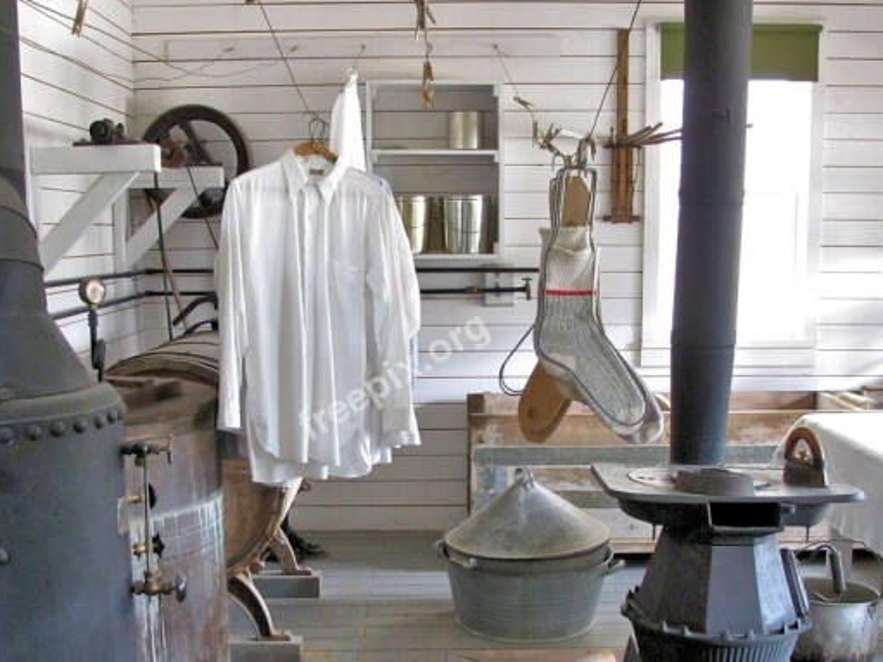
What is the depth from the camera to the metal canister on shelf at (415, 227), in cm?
489.8
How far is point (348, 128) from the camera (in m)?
4.176
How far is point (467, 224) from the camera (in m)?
4.918
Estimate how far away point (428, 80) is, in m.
4.844
